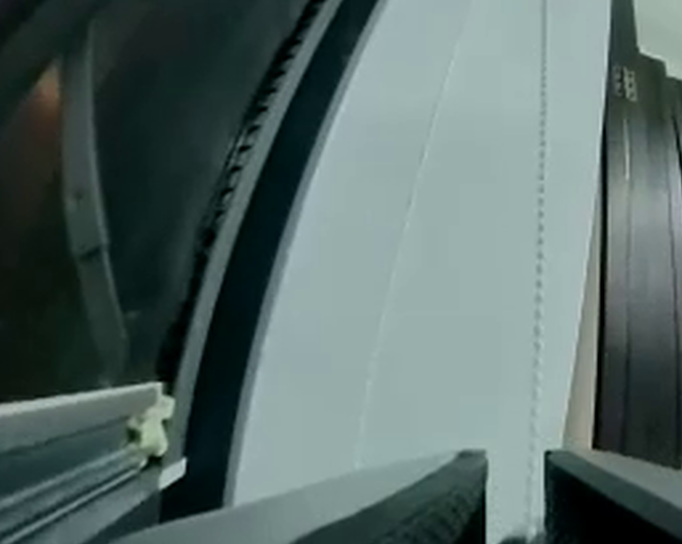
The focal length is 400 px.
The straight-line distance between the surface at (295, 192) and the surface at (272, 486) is eight inches.
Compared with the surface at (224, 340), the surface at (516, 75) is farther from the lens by two inches.
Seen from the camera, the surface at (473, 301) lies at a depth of twelve inches.
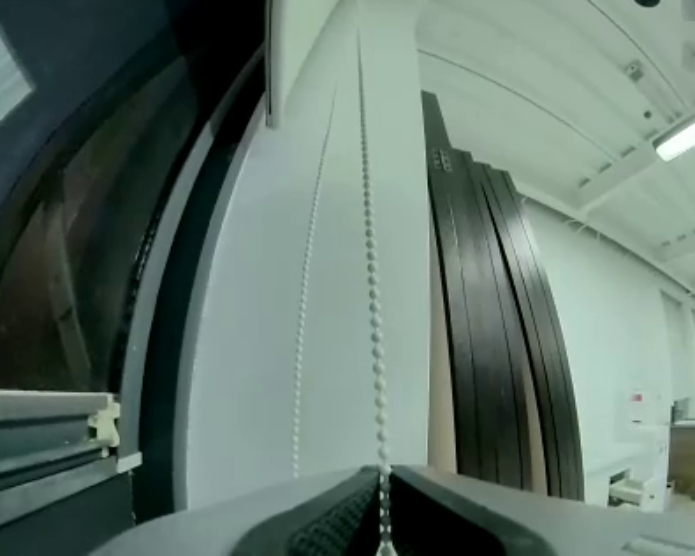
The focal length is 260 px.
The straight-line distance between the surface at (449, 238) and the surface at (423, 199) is four inches.
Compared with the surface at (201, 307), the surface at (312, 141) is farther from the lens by four inches.
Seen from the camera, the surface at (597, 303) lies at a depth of sixty-six inches.
